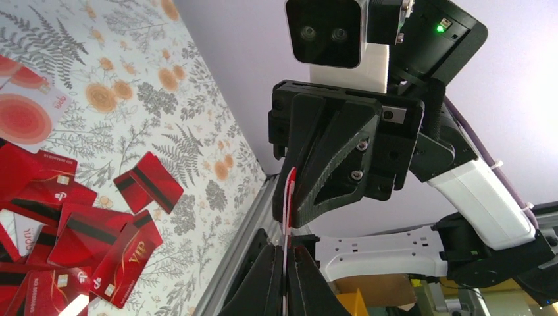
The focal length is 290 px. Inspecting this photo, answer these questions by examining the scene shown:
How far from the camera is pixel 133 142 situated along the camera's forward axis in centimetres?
40.2

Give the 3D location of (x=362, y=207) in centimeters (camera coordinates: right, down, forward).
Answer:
(22.8, 13.7, 78.4)

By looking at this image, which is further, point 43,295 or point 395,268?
point 395,268

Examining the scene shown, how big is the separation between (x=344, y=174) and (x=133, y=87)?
381 mm

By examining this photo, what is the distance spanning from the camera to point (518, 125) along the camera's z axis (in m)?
0.58

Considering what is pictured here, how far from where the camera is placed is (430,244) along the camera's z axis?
0.42 meters

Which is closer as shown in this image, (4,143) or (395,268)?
(4,143)

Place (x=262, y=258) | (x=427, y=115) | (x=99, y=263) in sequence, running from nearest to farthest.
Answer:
(x=262, y=258) → (x=427, y=115) → (x=99, y=263)

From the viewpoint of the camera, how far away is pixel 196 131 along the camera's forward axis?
53.4 cm

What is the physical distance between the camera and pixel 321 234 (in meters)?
0.86

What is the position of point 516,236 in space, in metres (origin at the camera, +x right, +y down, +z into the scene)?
(0.284, 0.096, 0.339)

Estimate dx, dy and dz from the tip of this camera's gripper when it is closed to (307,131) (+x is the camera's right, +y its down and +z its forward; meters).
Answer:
(0.014, -0.049, 0.065)

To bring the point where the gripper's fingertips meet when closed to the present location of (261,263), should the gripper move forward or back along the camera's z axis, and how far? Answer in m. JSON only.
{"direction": "back", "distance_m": 0.017}

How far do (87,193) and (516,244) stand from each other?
518mm

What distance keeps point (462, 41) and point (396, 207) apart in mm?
622

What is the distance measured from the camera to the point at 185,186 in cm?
46.9

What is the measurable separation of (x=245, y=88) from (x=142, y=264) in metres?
0.47

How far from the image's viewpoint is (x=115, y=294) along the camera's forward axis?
1.051 ft

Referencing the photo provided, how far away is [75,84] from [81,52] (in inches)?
2.03

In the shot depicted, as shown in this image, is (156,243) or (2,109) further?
(156,243)

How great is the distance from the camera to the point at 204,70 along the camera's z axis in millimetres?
621

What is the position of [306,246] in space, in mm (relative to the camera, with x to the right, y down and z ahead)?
(46, 154, 492)

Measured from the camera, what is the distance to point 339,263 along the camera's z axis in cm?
45.0

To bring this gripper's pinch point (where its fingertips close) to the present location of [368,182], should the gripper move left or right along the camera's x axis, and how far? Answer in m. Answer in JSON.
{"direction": "right", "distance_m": 0.058}

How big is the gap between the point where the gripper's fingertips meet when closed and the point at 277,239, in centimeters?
60.5

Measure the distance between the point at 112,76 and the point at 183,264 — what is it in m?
0.29

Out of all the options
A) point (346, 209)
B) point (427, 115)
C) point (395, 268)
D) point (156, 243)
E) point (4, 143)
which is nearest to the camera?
point (427, 115)
